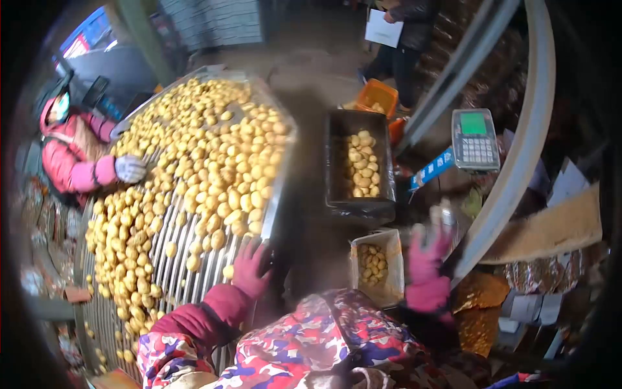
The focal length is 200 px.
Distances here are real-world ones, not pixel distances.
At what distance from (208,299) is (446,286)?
511 mm

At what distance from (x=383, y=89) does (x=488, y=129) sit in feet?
2.89

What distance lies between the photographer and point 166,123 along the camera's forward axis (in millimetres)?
669

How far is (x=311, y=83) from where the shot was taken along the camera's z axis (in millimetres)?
2043

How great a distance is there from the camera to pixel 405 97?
1.59m

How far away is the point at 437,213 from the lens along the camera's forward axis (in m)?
0.34

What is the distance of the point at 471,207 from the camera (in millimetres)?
1242

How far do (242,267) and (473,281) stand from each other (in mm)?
1511

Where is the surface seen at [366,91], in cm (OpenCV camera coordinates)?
(37.6, -70.2, 119.8)

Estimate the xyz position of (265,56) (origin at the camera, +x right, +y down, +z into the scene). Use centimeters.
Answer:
(-50.8, -150.9, 175.8)

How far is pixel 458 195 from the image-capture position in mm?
1376

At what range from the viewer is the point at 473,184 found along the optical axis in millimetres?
1240

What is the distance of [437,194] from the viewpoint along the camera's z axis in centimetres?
152.5

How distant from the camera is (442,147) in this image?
128.3 cm

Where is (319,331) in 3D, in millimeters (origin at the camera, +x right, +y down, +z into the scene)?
(11, 200, 242)
